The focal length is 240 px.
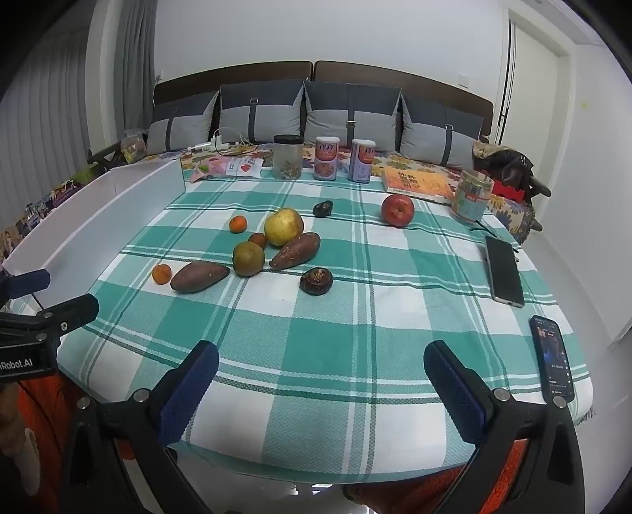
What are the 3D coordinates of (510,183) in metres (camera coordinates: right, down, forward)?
(1.053, -0.489, 0.973)

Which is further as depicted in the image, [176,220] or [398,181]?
[398,181]

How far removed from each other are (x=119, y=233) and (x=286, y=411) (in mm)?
440

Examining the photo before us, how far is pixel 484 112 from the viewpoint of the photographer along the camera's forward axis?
1.133 meters

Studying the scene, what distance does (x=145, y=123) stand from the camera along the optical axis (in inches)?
50.95

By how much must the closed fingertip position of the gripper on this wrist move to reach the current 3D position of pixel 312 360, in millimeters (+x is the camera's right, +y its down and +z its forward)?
(-8, 57, 117)

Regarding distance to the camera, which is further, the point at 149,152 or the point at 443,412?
the point at 149,152

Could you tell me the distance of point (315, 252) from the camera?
365 millimetres

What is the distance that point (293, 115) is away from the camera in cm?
122.2

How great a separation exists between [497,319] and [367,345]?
0.220 m

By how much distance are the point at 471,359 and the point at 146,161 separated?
1814 millimetres

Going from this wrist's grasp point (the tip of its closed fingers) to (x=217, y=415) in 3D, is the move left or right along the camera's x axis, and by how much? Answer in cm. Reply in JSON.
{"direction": "left", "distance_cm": 9.8}

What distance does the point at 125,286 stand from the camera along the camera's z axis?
299 mm

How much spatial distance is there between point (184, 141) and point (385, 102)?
4.209ft

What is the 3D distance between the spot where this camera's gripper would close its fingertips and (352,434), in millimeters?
131

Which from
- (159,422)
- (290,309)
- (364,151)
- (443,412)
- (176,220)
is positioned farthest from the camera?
(364,151)

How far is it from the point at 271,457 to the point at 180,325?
0.619ft

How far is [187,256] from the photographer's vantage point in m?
0.365

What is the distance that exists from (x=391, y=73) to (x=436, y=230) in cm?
133.7

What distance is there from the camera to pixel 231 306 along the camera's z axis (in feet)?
0.962

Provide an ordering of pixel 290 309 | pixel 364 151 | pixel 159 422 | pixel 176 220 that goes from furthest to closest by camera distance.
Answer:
pixel 364 151 → pixel 176 220 → pixel 290 309 → pixel 159 422

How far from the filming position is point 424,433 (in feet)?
0.606

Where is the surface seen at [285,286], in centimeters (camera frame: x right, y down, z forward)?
(-4.6, 1.9, 32.9)

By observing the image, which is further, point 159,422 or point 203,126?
point 203,126

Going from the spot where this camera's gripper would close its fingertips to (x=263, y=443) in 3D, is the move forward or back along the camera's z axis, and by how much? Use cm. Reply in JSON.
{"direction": "forward", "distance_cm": 4.6}

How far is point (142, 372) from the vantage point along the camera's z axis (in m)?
0.206

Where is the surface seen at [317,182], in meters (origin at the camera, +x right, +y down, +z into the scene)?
(-0.005, -0.239, 0.623)
